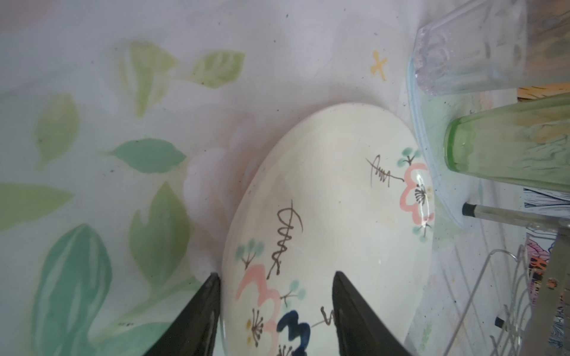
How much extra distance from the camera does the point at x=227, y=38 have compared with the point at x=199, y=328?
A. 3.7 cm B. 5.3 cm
A
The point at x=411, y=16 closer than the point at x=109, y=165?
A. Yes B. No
B
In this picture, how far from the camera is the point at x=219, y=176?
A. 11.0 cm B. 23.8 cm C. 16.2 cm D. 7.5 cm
A
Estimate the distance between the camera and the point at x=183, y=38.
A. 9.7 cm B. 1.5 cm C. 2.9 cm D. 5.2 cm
A
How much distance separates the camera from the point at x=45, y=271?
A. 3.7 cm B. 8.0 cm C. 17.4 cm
B
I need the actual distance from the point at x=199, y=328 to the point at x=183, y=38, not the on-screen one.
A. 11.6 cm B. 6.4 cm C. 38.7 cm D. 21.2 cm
A
